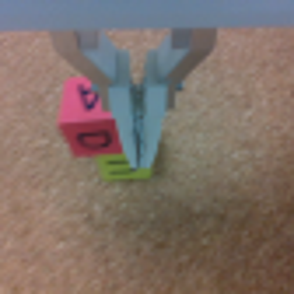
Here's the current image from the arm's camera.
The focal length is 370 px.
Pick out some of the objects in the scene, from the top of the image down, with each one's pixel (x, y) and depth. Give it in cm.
pink letter block: [89, 131], 20.9 cm
yellow-green letter block: [113, 169], 25.0 cm

